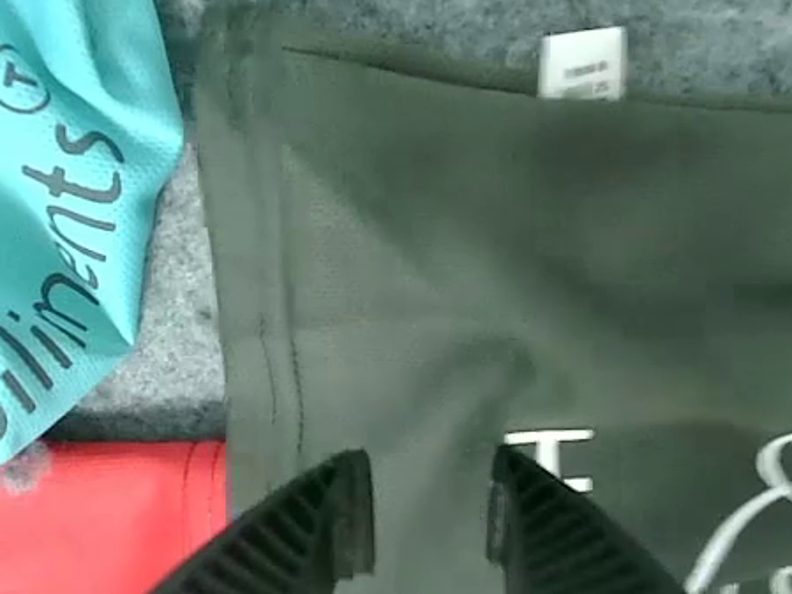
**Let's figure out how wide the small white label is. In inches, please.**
0.7 inches

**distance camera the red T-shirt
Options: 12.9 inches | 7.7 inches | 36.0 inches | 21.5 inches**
7.7 inches

